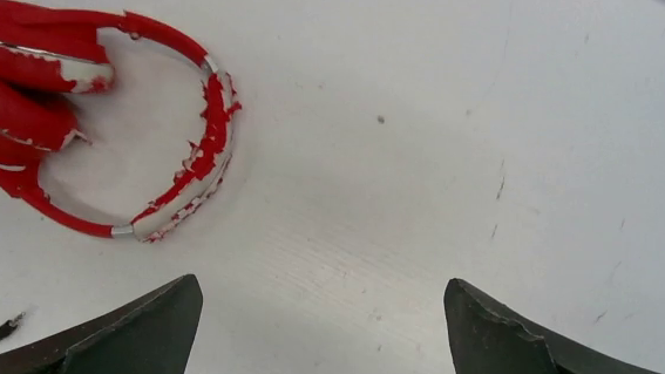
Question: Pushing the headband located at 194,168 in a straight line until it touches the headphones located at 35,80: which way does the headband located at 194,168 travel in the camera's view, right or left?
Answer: left

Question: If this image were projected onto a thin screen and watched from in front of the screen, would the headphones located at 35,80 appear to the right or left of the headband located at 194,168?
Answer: left

